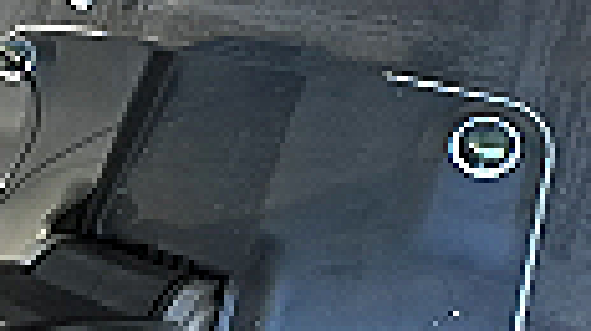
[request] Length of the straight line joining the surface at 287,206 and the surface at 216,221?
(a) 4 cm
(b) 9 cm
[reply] (b) 9 cm
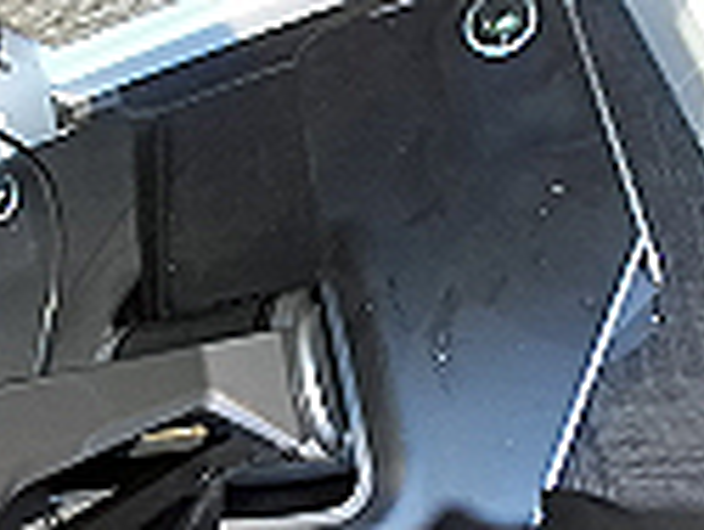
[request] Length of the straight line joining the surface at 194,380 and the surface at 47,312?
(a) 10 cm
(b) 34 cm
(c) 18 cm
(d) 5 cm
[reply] (b) 34 cm
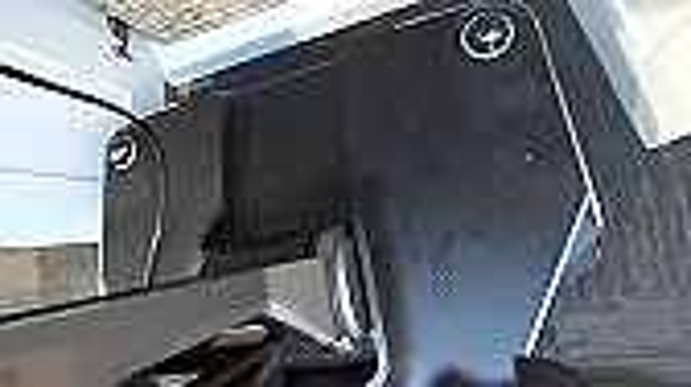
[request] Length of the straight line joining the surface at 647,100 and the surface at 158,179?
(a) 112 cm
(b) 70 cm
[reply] (b) 70 cm
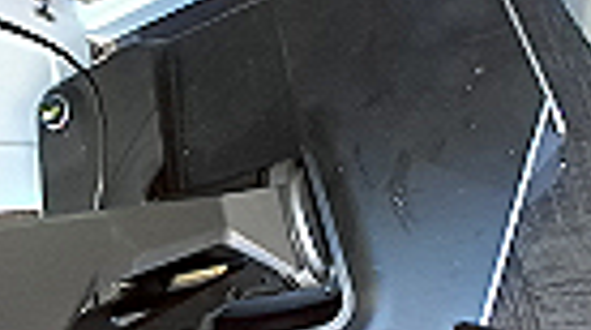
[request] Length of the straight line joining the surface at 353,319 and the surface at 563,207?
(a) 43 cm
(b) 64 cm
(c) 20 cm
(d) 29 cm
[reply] (a) 43 cm
